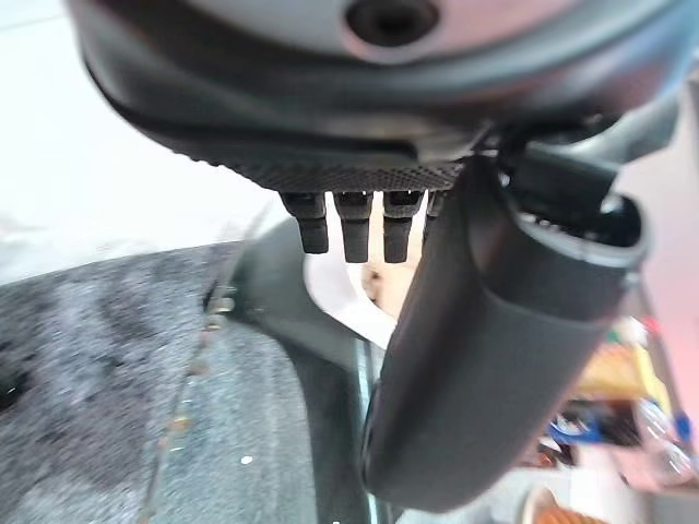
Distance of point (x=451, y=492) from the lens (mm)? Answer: Somewhere near 92 millimetres.
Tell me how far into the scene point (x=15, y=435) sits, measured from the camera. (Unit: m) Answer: It's about 0.400 metres away.
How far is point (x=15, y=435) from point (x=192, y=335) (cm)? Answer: It's about 23.1 centimetres.
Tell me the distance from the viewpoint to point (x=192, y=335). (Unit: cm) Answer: I'd say 54.6 centimetres.
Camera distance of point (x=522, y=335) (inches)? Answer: Roughly 2.4 inches.
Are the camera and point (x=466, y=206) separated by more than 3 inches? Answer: Nope
